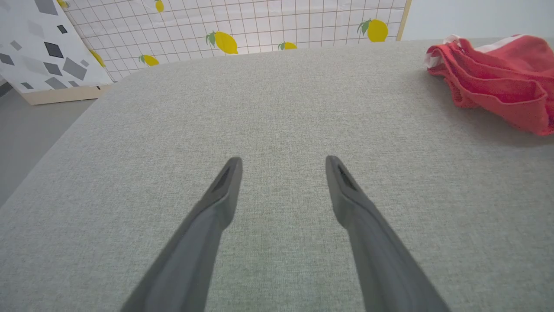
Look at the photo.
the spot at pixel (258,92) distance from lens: 27.2 centimeters
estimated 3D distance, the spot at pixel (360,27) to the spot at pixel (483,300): 89.6 centimeters
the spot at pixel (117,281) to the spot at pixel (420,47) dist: 47.1 centimeters
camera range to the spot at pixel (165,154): 21.7 centimeters
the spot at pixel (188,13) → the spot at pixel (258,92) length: 71.9 centimeters
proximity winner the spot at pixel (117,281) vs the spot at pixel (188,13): the spot at pixel (117,281)
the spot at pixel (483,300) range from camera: 11.7 centimeters
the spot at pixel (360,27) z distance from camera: 79.9 centimeters
